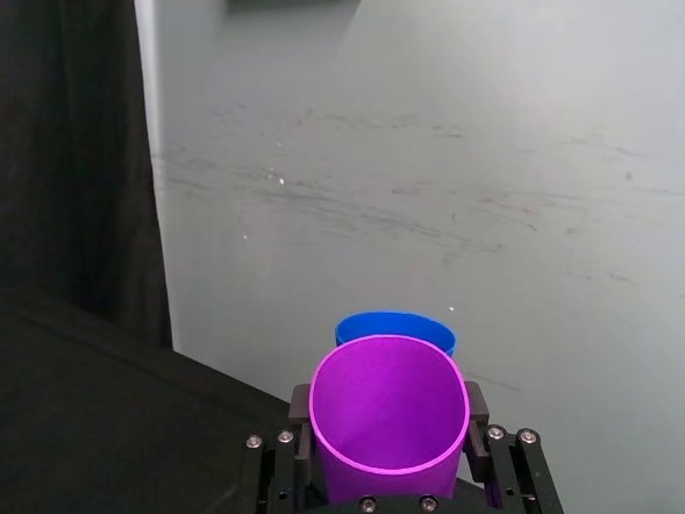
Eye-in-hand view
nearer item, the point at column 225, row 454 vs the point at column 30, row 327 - The point at column 225, row 454.
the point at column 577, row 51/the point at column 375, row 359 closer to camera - The point at column 375, row 359.
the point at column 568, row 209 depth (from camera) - 53.9cm.
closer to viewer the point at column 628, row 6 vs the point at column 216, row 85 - The point at column 628, row 6.
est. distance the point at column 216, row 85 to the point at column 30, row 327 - 49.4cm.
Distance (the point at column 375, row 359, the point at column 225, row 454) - 29.0cm.
